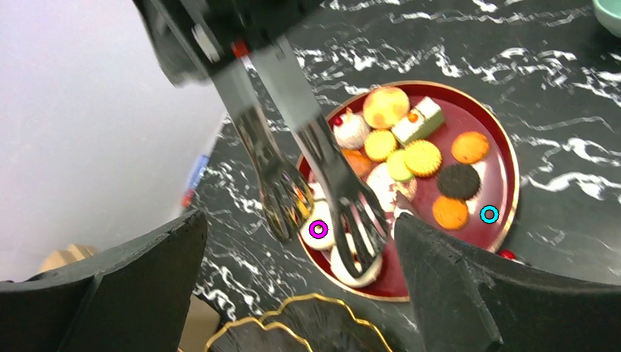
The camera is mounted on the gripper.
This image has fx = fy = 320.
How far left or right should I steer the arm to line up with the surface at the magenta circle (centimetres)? Right: 2.3 centimetres.
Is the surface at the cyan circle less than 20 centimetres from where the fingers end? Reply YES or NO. NO.
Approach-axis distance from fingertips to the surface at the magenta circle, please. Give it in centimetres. ~15.7 centimetres.
